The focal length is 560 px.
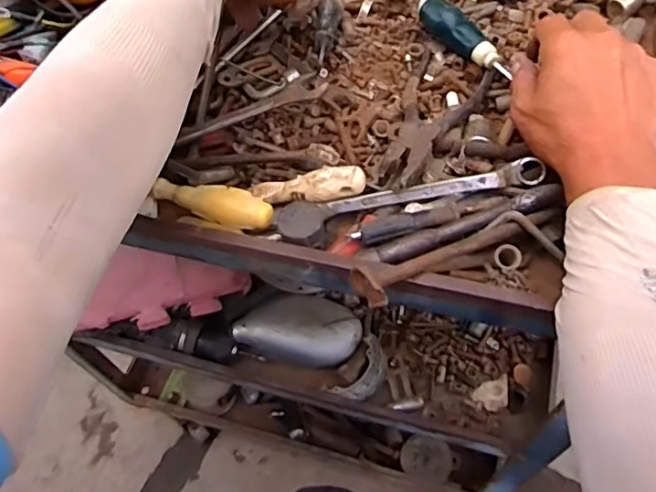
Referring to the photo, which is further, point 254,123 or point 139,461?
point 139,461

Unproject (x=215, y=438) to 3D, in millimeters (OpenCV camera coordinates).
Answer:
(-206, 350, 1012)

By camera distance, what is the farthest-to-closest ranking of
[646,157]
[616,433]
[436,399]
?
[436,399] > [646,157] > [616,433]

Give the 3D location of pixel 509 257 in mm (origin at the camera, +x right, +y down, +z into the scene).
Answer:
(123, 8, 375)

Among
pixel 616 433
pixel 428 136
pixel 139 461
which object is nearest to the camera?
pixel 616 433

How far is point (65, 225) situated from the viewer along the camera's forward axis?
0.879ft

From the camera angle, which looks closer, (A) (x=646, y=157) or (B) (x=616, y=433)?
(B) (x=616, y=433)

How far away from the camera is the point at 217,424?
3.061 feet

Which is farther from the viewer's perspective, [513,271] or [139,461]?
[139,461]

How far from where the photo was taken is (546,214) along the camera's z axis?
15.60 inches

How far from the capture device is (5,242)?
9.54 inches

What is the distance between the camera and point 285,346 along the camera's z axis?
66.0 cm

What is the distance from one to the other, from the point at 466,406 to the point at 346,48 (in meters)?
0.418

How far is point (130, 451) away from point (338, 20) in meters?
0.845

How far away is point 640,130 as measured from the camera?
0.351 metres

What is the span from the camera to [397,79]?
51.2 centimetres

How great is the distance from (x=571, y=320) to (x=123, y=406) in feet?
3.133

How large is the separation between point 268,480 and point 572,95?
0.820 metres

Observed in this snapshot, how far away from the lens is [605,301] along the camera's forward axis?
0.999 feet

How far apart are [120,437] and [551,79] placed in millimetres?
965

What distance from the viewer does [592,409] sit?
11.51 inches

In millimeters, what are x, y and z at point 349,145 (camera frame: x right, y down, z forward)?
(18, -84, 467)

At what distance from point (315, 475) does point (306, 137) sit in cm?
68.2
